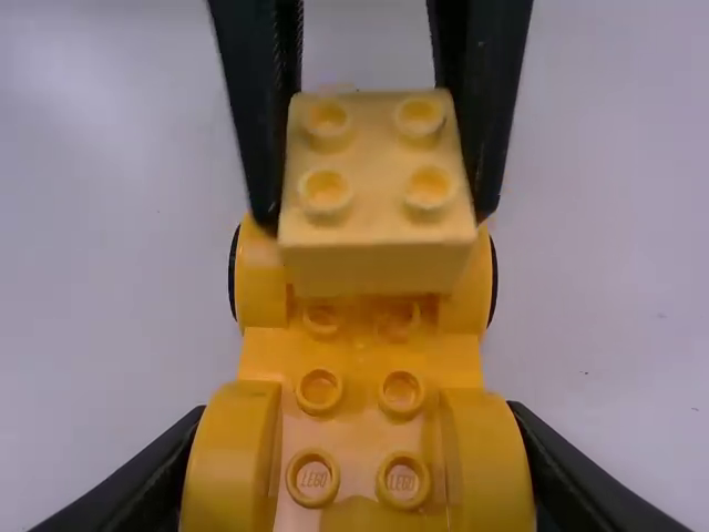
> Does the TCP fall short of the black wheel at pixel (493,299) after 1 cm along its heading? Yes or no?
yes
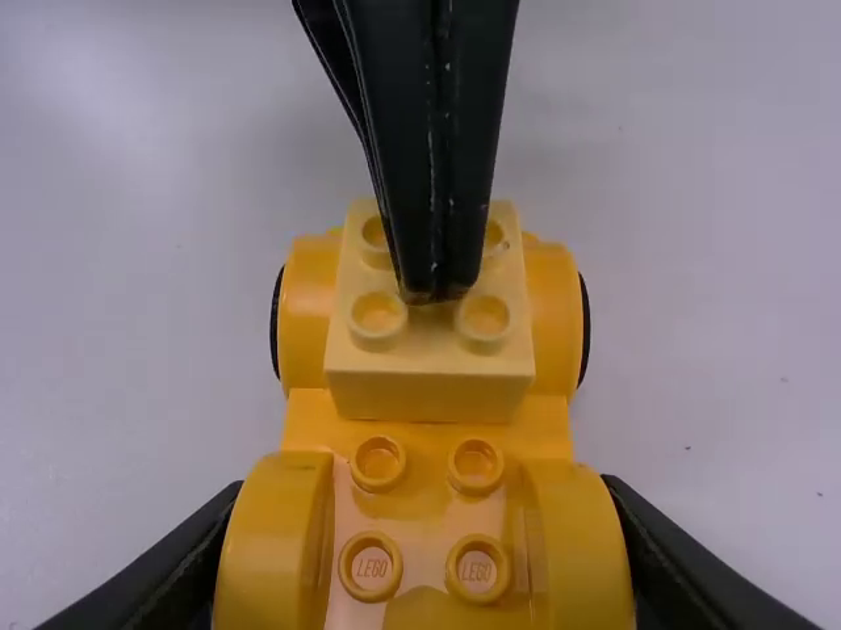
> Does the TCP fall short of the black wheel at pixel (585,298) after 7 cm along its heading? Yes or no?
no
